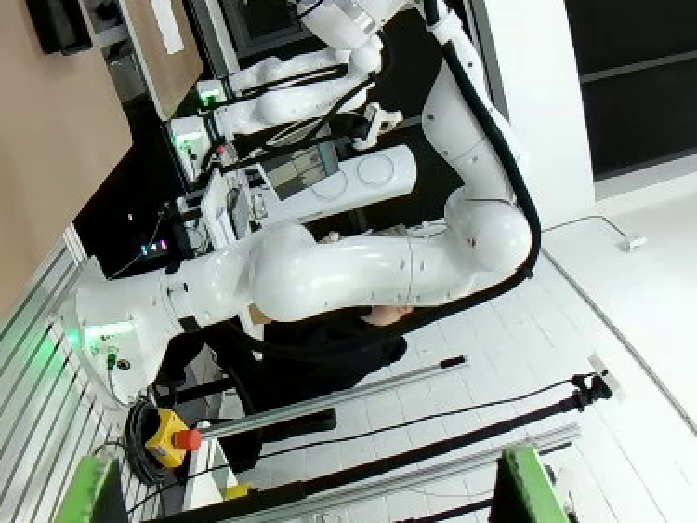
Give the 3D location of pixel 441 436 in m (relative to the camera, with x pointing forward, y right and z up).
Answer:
(3.689, 0.530, -0.982)

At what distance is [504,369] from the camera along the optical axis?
13.086ft

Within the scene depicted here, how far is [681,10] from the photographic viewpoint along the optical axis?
191.60 inches

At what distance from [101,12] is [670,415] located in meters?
3.25

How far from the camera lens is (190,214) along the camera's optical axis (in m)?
2.15

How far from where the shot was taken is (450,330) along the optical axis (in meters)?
4.50

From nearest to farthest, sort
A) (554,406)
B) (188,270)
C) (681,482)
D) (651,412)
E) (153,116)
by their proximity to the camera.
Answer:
(554,406) < (188,270) < (153,116) < (681,482) < (651,412)

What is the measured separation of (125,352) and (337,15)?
0.61 metres

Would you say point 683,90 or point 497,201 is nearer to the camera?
point 497,201

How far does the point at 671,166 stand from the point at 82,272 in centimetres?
546.5

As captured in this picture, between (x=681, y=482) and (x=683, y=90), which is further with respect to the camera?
(x=683, y=90)

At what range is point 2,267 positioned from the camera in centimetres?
55.7

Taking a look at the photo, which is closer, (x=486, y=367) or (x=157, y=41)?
(x=157, y=41)

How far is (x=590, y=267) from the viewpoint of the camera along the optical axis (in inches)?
183.19

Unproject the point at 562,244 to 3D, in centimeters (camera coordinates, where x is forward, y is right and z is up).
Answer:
(502.1, 165.0, 13.3)

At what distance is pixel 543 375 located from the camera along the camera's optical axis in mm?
3821

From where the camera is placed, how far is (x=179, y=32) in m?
2.48

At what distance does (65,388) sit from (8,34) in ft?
1.66

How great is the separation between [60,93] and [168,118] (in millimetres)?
1238

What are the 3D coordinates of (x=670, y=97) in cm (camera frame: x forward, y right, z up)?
(519.7, 275.4, 139.9)

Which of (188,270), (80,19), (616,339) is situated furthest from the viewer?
(616,339)

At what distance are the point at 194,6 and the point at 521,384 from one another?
3.09 meters

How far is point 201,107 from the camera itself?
2.42 m
